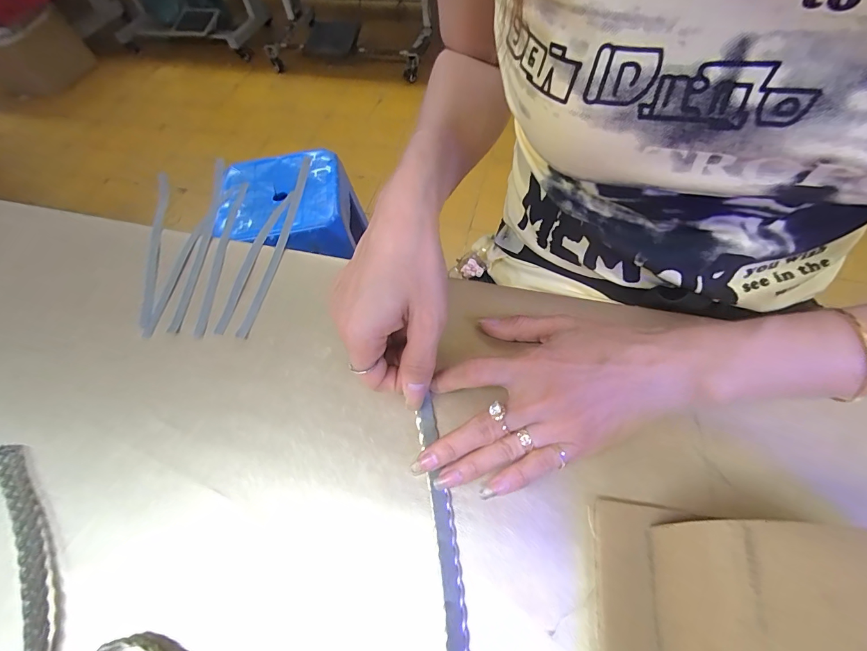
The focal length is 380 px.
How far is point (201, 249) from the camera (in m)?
0.34
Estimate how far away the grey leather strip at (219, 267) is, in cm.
33.5
